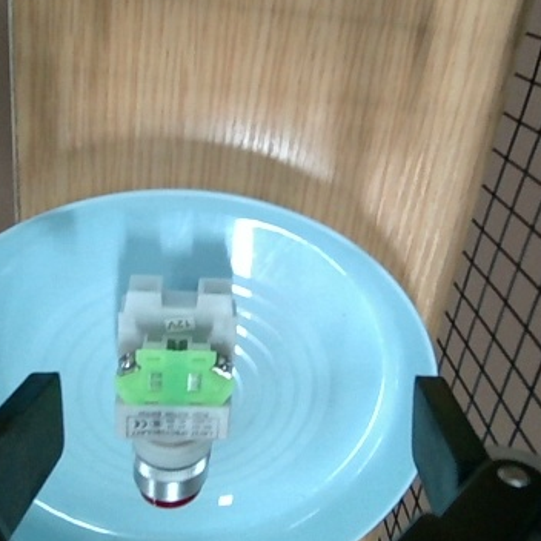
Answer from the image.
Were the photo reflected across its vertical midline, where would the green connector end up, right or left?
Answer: right
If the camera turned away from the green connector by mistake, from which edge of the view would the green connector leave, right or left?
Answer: left
